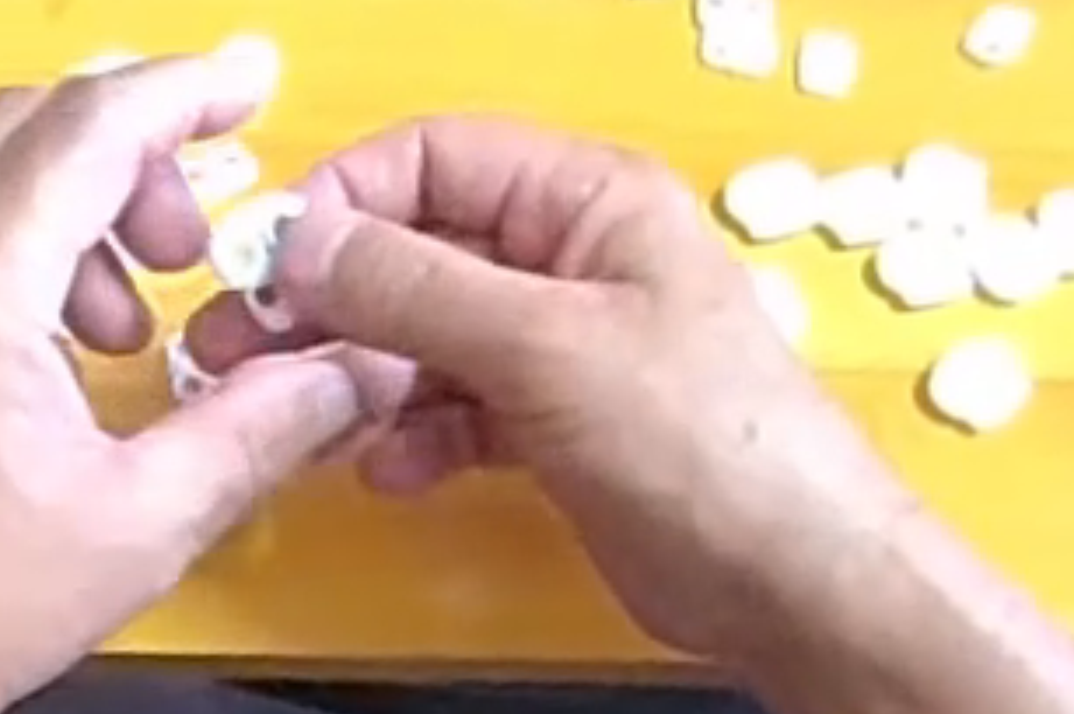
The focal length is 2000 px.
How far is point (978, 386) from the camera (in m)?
0.462
